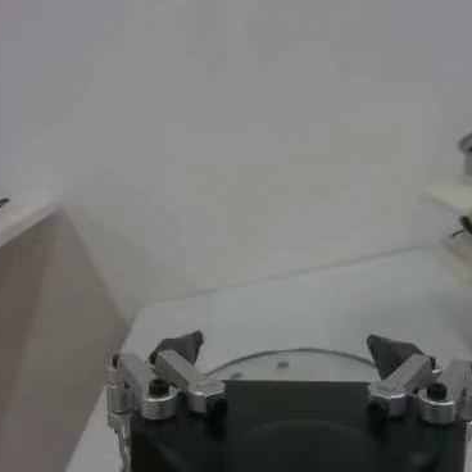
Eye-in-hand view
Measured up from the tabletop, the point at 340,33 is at 34.9 centimeters.
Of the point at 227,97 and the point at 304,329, the point at 304,329 is lower.
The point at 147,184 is 19.3 centimeters above the tabletop.
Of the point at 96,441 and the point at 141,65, the point at 141,65 is higher.
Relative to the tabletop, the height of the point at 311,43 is 34.4 centimeters.
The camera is 32.1 centimeters above the tabletop.
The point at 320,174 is 15.4 centimeters above the tabletop.
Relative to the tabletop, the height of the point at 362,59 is 30.9 centimeters.
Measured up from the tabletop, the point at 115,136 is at 27.3 centimeters.
